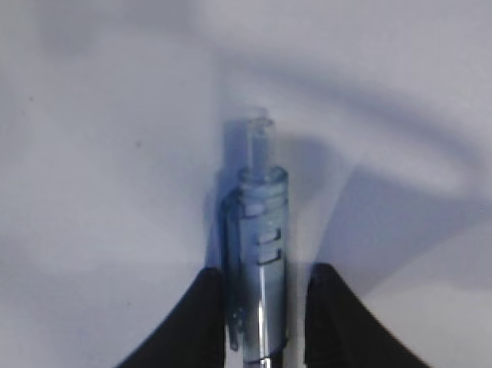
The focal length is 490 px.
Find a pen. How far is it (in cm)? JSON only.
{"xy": [255, 212], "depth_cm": 9.8}
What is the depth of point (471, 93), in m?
0.096
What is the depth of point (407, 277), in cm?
11.4
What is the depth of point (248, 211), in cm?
9.8
